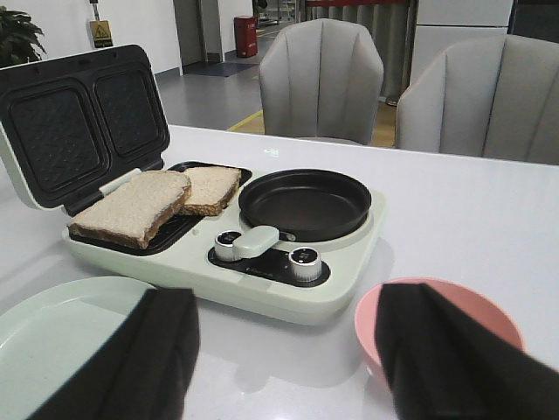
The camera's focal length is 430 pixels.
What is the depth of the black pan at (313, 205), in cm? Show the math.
Actual size ~ 15.7 cm
Edge pixels: (239, 205), (369, 205)
Size in pixels = 369 - 239 = 130 px
Depth = focal length * actual size / size in pixels = 430 * 15.7 / 130 = 51.9 cm
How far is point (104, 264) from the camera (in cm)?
49.6
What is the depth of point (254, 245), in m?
0.404
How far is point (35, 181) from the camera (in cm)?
50.0
